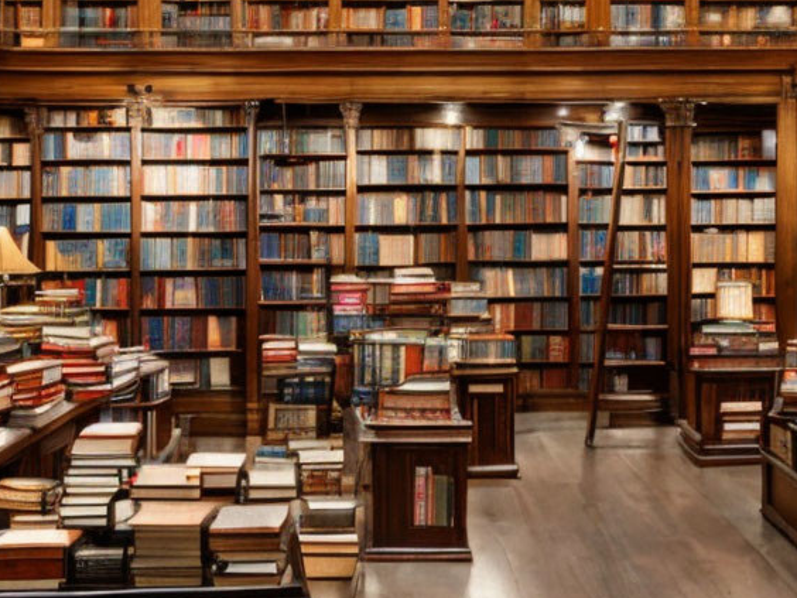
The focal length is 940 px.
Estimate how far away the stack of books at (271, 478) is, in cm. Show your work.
Edge pixels: (246, 478), (298, 478)
Physical size ≈ 12.9 cm
Size in the image = 298 - 246 = 52 px
Distance from the camera = focal length · physical size / size in the image = 940 · 12.9 / 52 = 233.2 cm
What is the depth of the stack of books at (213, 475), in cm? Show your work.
Edge pixels: (186, 464), (246, 464)
Physical size ≈ 14.4 cm
Size in the image = 246 - 186 = 60 px
Distance from the camera = focal length · physical size / size in the image = 940 · 14.4 / 60 = 225.6 cm
